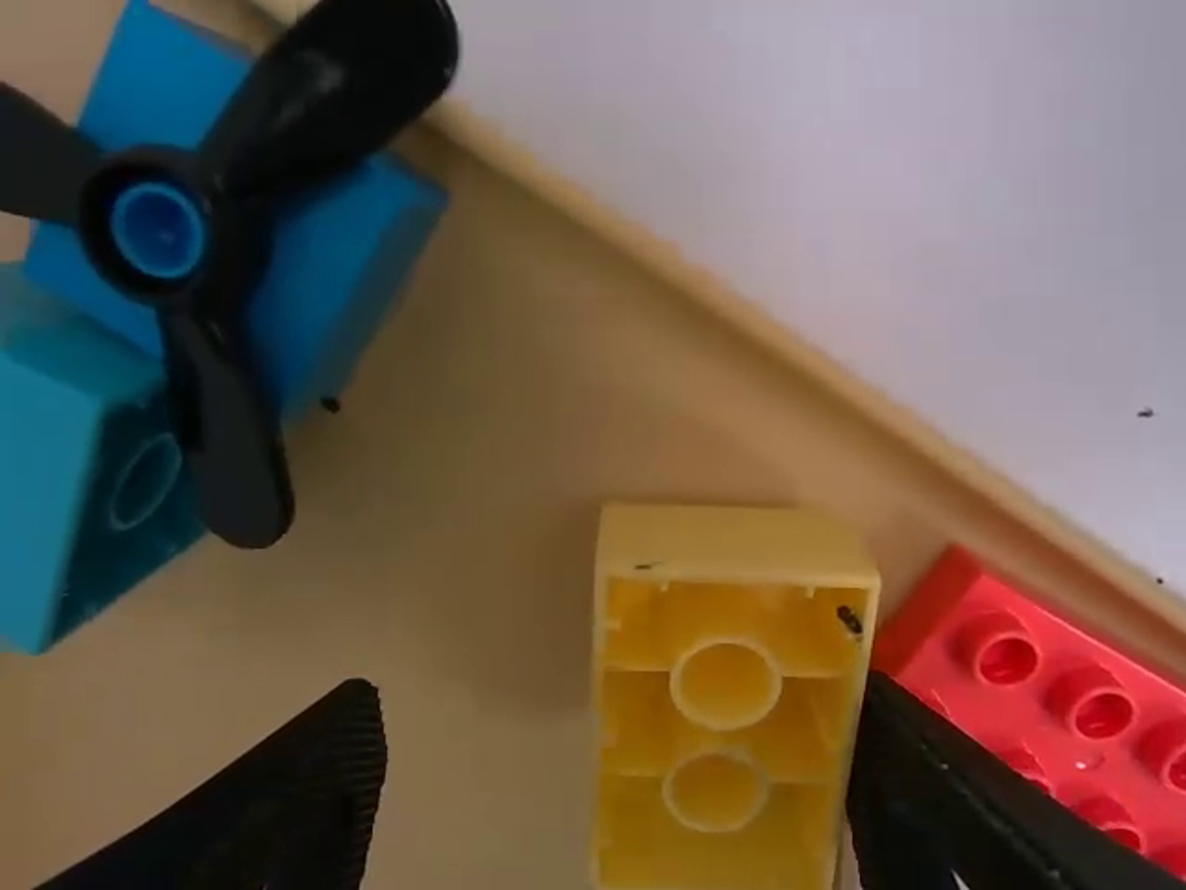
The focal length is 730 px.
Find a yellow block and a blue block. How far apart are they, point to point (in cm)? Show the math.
Yellow block: at (721, 696), depth ≈ 8.5 cm
Blue block: at (139, 84), depth ≈ 7.3 cm
Difference across the image ≈ 9.0 cm
Depth difference = 8.5 − 7.3 = 1.2 cm
Total distance = √(difference across the image² + depth difference²) = √(9.0² + 1.2²) = 9.1 cm
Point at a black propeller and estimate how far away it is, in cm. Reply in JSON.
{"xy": [241, 336], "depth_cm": 7.9}
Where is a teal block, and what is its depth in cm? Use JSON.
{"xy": [58, 464], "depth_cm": 7.3}
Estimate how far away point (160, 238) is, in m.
0.071
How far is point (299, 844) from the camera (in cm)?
7.2
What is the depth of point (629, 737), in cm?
8.9
